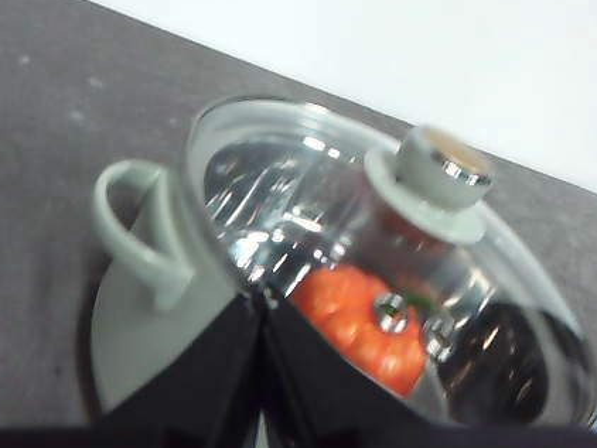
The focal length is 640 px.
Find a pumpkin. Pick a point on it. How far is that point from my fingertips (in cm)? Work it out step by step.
Where the fingertips would meet: pixel (259, 304), depth ≈ 13.3 cm
Pumpkin: pixel (335, 297), depth ≈ 32.9 cm
Ahead = object depth - fingertip depth = 32.9 - 13.3 = 19.6 cm
Right of the fingertips ≈ 3.9 cm
Down from the fingertips ≈ 3.6 cm
Distance = √(ahead² + right² + down²) = √(19.6² + 3.9² + 3.6²) = 20.3 cm
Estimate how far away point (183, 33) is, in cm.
82.6
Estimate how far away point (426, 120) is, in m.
1.006
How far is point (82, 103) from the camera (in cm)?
57.1
